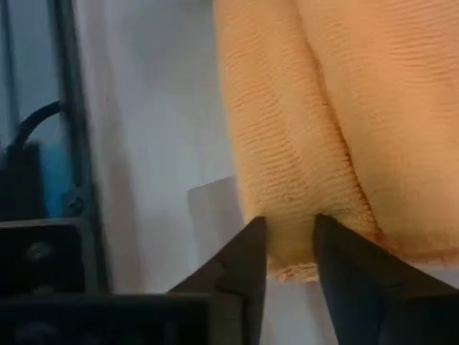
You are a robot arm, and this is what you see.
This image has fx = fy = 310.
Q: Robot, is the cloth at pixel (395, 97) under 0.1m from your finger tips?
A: yes
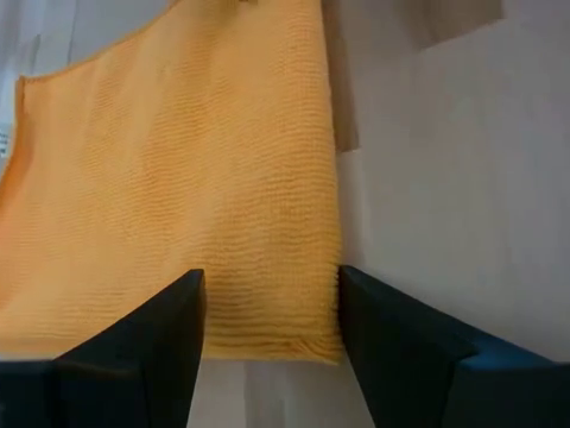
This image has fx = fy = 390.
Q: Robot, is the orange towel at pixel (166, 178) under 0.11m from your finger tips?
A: yes
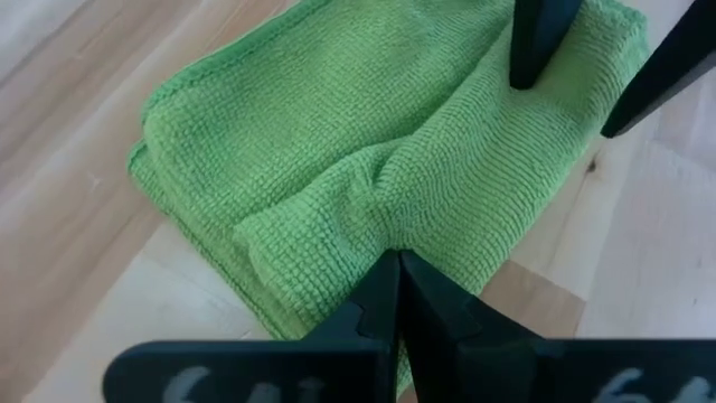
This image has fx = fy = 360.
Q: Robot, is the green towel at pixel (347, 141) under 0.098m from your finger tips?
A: yes
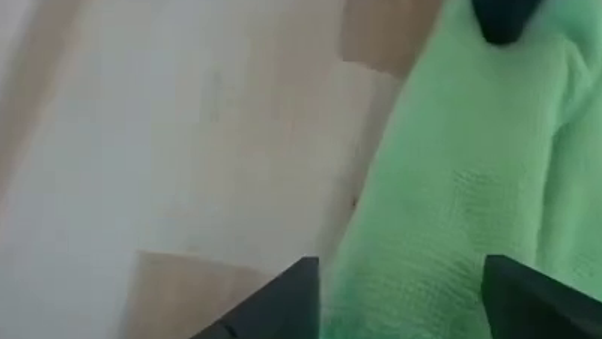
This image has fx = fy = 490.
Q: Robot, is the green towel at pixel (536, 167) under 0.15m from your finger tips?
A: yes
